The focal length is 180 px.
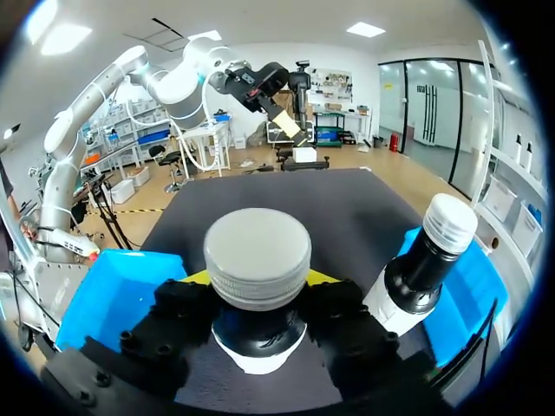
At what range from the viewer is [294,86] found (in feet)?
6.555

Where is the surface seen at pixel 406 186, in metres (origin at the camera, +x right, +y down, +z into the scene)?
(1.959, -0.226, 2.039)

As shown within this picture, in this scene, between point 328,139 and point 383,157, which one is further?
point 328,139

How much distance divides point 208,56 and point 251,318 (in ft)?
1.449

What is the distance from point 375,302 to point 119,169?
17.164ft

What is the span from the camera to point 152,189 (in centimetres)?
237.1

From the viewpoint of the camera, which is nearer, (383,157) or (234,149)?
(383,157)

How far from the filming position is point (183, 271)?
0.219 meters

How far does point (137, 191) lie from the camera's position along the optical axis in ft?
7.801

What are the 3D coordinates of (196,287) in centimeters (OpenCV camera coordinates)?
(-3.5, 4.2, 8.0)

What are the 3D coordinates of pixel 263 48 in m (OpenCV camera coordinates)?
(-0.088, -3.350, 2.946)

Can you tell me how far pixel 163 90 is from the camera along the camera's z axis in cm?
30.7

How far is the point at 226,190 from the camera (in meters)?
0.527

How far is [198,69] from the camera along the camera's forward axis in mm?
308

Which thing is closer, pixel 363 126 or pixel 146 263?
pixel 146 263

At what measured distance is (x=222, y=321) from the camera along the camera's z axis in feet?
0.273

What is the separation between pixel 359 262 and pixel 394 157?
3.819m

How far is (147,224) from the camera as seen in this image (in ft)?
5.390

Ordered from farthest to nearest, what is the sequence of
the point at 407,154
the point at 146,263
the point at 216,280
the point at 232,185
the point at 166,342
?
the point at 407,154 > the point at 232,185 > the point at 146,263 > the point at 216,280 > the point at 166,342

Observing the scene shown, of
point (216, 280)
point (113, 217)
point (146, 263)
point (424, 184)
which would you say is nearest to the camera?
point (216, 280)

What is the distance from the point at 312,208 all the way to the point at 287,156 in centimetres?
248.5

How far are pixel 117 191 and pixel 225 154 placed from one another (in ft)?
5.972

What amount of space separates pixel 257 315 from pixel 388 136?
4928mm
